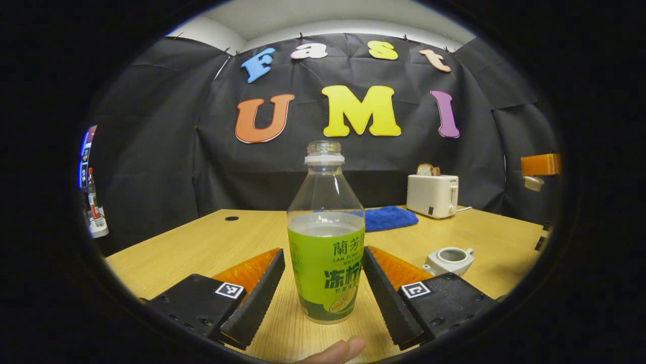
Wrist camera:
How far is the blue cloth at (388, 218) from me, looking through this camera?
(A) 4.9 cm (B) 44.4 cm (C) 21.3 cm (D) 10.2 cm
B
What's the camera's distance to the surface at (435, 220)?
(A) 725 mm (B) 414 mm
B
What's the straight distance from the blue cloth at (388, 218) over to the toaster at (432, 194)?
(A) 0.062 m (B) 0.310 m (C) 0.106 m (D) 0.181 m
D
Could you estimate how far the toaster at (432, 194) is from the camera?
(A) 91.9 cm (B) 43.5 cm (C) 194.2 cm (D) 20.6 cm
B
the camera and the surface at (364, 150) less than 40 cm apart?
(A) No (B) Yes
A
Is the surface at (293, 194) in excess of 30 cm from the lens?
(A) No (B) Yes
B
